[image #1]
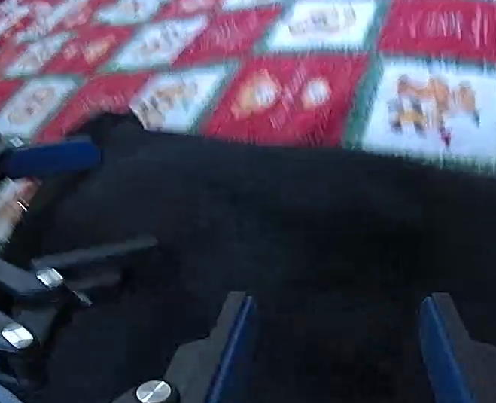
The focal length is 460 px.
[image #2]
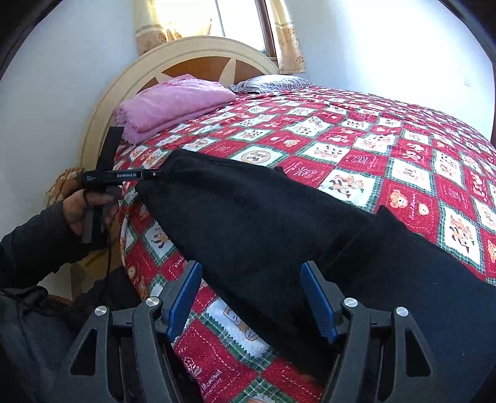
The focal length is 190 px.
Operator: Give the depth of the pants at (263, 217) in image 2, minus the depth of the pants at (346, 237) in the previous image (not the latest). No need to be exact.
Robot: 6 centimeters
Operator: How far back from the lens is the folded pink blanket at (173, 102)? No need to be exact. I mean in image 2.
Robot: 68 centimeters
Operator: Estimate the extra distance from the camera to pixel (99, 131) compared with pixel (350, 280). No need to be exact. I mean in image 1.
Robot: 14 centimeters
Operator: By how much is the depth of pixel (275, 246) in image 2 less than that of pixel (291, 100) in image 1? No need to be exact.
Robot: 10 centimeters
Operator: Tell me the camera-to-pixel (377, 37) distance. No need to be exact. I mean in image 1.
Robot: 30 centimeters
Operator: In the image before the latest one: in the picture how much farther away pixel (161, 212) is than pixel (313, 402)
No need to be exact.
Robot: 8 centimeters
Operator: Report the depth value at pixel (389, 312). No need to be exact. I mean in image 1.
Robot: 12 centimeters
